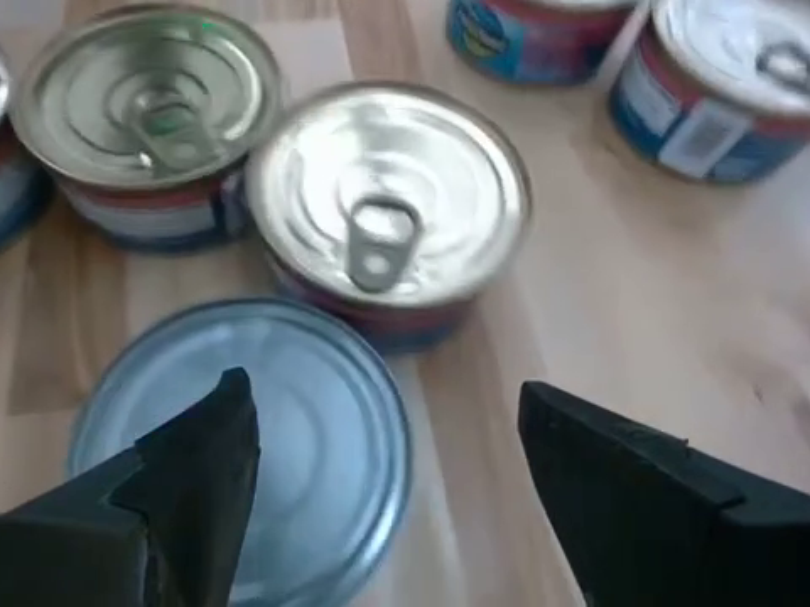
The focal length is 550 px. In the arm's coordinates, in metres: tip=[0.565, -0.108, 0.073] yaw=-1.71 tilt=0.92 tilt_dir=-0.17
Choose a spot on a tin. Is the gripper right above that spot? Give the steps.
Tin: pixel (530, 41)
Spot straight below the gripper: (381, 453)
Error right in the image ≈ 0.068 m
Error up in the image ≈ 0.176 m
Image right, in the arm's axes = (cos(yaw), sin(yaw)) = (cos(-1.71), sin(-1.71)) = (-0.139, -0.990)
Image up, in the arm's axes = (-sin(yaw), cos(yaw)) = (0.990, -0.139)
Move = error right * image right + error up * image up = 0.068 * (-0.139, -0.990) + 0.176 * (0.990, -0.139) = (0.165, -0.092) m
New position = tip + move = (0.565, -0.108) + (0.165, -0.092) = (0.730, -0.200) m
Length of the move = sqrt(0.165^2 + (-0.092)^2) = 0.189 m
Lined up (within 0.02 m)? 0.189 >= 0.02, so no
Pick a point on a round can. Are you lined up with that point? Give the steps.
Round can: pixel (144, 112)
Spot straight below the gripper: (381, 453)
Error right in the image ≈ -0.076 m
Error up in the image ≈ 0.105 m
Image right, in the arm's axes = (cos(yaw), sin(yaw)) = (cos(-1.71), sin(-1.71)) = (-0.139, -0.990)
Image up, in the arm's axes = (-sin(yaw), cos(yaw)) = (0.990, -0.139)
Move = error right * image right + error up * image up = -0.076 * (-0.139, -0.990) + 0.105 * (0.990, -0.139) = (0.115, 0.061) m
New position = tip + move = (0.565, -0.108) + (0.115, 0.061) = (0.680, -0.047) m
Length of the move = sqrt(0.115^2 + 0.061^2) = 0.130 m
Lined up (within 0.02 m)? 0.130 >= 0.02, so no
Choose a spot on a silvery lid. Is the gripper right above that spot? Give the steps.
Silvery lid: pixel (388, 182)
Spot straight below the gripper: (381, 453)
Error right in the image ≈ 0.003 m
Error up in the image ≈ 0.079 m
Image right, in the arm's axes = (cos(yaw), sin(yaw)) = (cos(-1.71), sin(-1.71)) = (-0.139, -0.990)
Image up, in the arm's axes = (-sin(yaw), cos(yaw)) = (0.990, -0.139)
Move = error right * image right + error up * image up = 0.003 * (-0.139, -0.990) + 0.079 * (0.990, -0.139) = (0.078, -0.014) m
New position = tip + move = (0.565, -0.108) + (0.078, -0.014) = (0.643, -0.122) m
Length of the move = sqrt(0.078^2 + (-0.014)^2) = 0.079 m
Lined up (within 0.02 m)? 0.079 >= 0.02, so no
